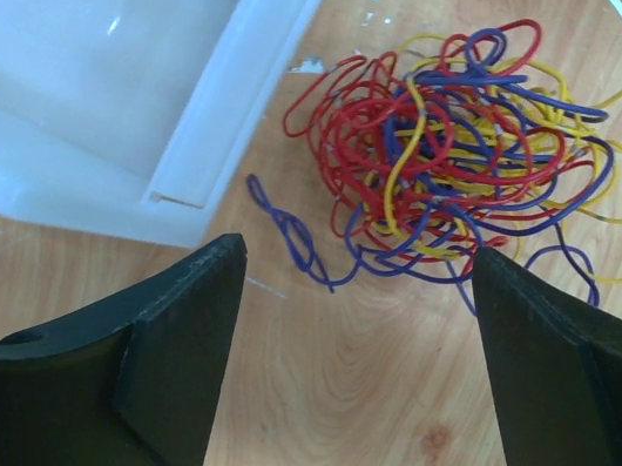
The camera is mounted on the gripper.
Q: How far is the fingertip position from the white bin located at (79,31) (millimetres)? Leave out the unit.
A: 145
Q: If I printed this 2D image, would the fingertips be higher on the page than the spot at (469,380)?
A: yes
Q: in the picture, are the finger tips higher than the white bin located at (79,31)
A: no
